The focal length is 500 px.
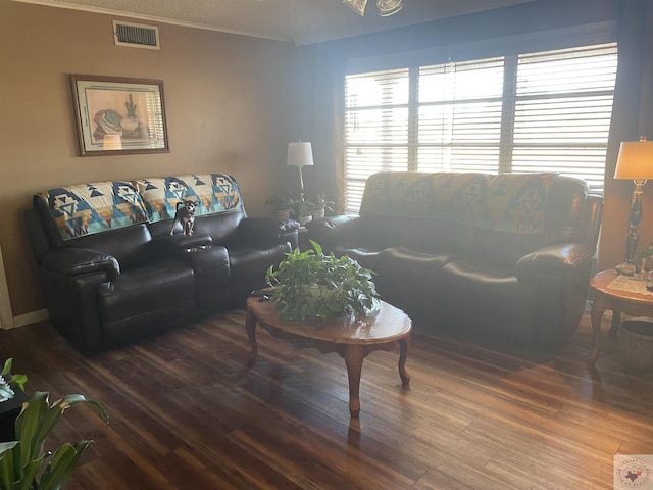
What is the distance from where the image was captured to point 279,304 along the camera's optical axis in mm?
2729

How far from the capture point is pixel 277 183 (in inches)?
218

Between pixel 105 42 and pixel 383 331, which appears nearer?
pixel 383 331

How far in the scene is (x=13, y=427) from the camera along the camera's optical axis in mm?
1780

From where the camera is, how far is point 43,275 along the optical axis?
3621 millimetres

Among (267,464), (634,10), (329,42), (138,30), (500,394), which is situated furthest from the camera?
(329,42)

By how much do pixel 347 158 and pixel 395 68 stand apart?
3.58 feet

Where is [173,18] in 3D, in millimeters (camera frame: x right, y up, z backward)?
(-1332, 1973, -4359)

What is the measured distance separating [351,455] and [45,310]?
296cm

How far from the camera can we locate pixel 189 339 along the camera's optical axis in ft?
11.5

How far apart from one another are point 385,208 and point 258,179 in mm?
1601

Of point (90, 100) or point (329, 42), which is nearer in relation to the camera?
point (90, 100)

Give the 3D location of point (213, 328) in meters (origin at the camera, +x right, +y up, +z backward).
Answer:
(-0.84, -0.62, -3.71)

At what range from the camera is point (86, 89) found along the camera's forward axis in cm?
396

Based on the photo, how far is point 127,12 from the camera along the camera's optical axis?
4.08 m

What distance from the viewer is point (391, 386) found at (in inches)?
110

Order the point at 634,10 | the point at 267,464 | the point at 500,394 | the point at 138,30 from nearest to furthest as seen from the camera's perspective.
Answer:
the point at 267,464 < the point at 500,394 < the point at 634,10 < the point at 138,30

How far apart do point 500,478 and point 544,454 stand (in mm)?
282

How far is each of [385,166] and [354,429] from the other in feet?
10.9

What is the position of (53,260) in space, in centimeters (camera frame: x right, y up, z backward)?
(-182, -11, -333)

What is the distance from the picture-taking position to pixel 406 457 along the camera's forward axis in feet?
7.15

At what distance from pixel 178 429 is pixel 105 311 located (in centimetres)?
115
